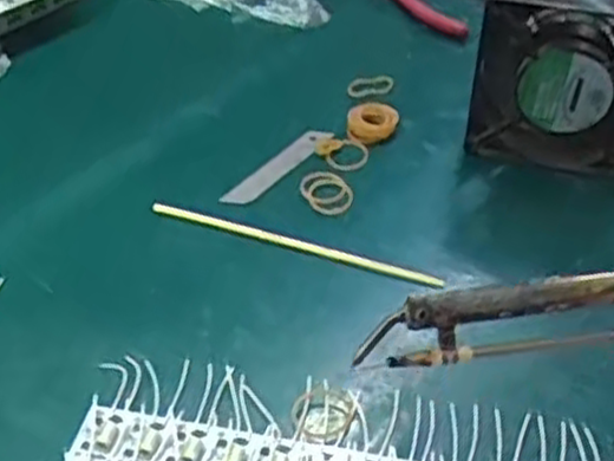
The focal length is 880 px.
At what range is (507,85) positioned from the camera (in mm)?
595

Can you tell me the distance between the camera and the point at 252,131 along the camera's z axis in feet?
2.23

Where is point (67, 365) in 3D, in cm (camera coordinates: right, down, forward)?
(-13.3, 7.5, 49.4)

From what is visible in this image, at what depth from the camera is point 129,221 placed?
0.58m

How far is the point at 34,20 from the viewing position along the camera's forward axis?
738mm

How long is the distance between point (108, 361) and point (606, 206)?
0.34m

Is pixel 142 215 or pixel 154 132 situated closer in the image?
pixel 142 215

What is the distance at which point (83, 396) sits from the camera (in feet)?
1.56

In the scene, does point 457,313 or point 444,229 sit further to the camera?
point 444,229

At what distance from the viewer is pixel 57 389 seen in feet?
1.58

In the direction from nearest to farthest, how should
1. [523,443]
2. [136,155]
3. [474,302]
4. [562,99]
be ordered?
[474,302], [523,443], [562,99], [136,155]

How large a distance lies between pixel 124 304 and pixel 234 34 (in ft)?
1.01

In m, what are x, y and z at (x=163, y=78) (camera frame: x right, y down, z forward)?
(-0.114, -0.121, 0.725)

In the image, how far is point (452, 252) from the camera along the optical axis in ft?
1.89

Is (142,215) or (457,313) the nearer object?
(457,313)

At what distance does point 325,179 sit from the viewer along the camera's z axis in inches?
23.76

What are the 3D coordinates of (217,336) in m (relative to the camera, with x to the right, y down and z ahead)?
(-0.050, 0.060, 0.502)

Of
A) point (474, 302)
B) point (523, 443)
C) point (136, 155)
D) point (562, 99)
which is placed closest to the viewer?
point (474, 302)

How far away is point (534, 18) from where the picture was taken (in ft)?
1.83

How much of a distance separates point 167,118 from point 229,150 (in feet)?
0.20

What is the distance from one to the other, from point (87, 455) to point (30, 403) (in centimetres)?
5.1

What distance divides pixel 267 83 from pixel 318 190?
0.474 ft

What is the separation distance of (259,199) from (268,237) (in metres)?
0.03
